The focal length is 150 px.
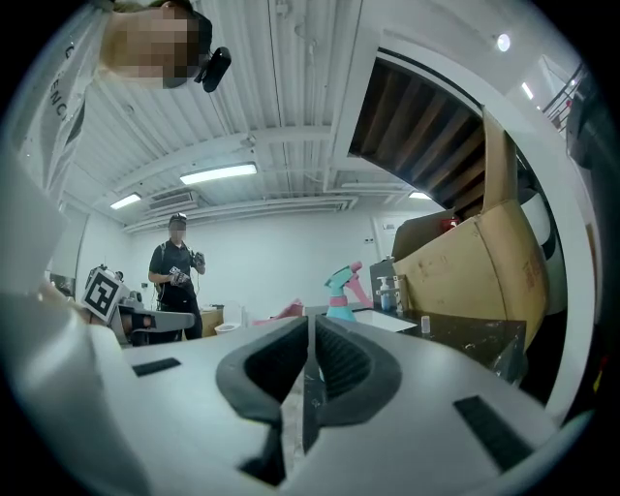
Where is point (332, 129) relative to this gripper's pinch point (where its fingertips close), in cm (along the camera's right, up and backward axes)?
(26.2, 137.5, -127.8)

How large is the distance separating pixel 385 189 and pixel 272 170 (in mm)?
2014

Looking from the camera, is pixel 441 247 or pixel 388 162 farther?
pixel 388 162

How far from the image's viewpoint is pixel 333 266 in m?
2.673

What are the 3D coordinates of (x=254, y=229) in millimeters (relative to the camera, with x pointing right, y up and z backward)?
(-1130, 345, -2834)

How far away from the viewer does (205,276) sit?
101.12 inches

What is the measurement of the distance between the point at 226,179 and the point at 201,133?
0.965 meters

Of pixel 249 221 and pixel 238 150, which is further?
pixel 249 221

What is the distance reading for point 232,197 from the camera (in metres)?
2.748

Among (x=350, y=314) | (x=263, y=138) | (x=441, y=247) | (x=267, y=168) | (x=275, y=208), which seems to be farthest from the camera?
(x=275, y=208)

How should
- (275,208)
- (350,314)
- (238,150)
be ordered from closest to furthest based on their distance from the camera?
(350,314), (238,150), (275,208)

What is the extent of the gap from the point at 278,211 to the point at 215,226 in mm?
1441

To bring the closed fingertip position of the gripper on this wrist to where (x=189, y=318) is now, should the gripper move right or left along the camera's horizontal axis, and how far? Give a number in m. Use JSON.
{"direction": "left", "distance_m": 0.208}

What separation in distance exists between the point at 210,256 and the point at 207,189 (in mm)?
1341

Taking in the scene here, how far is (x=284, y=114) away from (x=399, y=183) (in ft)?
7.404

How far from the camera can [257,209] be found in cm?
263.8

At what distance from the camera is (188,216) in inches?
96.82

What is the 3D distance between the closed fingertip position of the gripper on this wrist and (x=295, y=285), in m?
2.567

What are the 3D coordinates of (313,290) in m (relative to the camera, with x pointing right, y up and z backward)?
(0.058, -0.791, -2.558)

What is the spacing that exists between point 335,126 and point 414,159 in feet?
3.504

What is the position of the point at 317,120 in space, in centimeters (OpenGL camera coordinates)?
(8.6, 153.3, -145.8)

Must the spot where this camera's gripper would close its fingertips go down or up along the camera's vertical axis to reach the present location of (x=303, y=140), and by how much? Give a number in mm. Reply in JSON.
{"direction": "up", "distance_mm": 1499}

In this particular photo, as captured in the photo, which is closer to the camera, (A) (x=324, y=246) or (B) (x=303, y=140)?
(B) (x=303, y=140)

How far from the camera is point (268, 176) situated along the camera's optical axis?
2.370 meters

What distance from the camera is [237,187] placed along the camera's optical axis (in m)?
2.510

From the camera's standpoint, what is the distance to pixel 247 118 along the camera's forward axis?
1.320 m

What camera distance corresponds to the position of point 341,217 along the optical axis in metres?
2.936
